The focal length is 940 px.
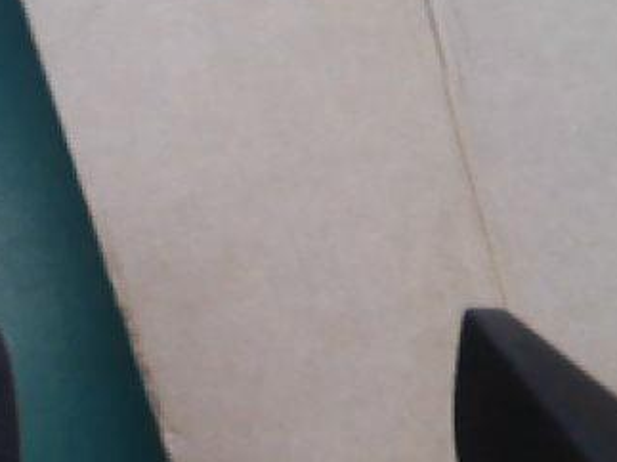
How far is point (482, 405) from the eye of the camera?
11.3cm

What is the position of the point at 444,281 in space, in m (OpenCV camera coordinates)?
(0.036, 0.013, 0.260)

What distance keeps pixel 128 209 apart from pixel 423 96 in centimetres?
8.2

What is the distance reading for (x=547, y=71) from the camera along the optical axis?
0.250 meters

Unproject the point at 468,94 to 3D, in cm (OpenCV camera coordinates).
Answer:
(4.2, -3.6, 25.0)

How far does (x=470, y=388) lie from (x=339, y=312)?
14.5 centimetres

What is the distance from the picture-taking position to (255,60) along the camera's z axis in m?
0.247

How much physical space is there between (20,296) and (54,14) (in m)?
0.079

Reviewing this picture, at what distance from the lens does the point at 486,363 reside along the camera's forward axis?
4.31 inches

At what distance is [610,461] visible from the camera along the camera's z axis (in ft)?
0.284

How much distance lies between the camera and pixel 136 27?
0.240m

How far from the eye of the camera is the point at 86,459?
0.269 meters

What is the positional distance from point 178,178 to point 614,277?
0.118 metres

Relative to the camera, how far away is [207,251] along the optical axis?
24.8cm

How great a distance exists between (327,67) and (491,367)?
152mm

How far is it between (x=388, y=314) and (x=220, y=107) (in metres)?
0.072

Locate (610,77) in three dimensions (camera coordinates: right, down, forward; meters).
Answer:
(0.078, -0.040, 0.251)

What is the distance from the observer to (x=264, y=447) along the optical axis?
25.3 cm
